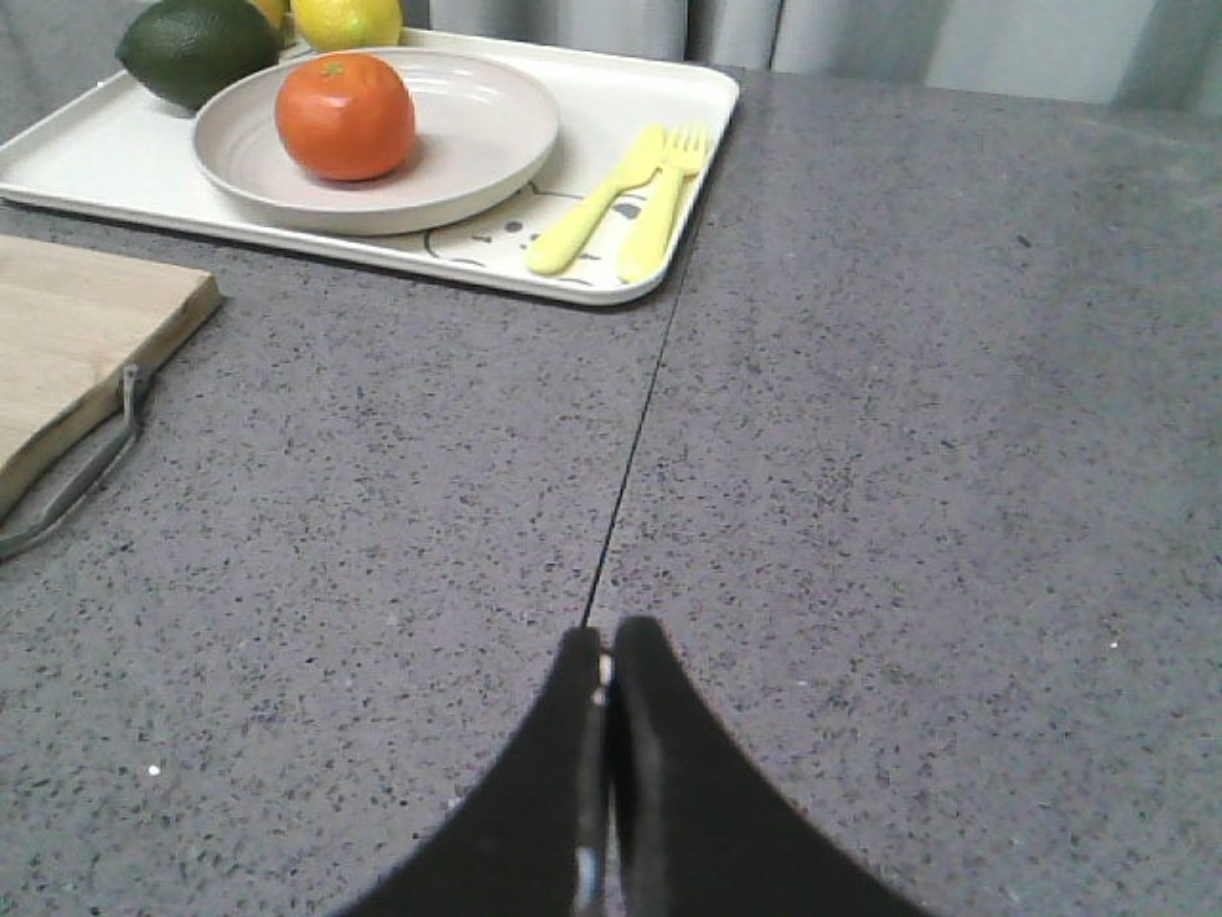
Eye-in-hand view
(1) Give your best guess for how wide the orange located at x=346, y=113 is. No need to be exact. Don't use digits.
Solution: three inches
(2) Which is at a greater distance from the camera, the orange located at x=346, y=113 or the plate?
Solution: the plate
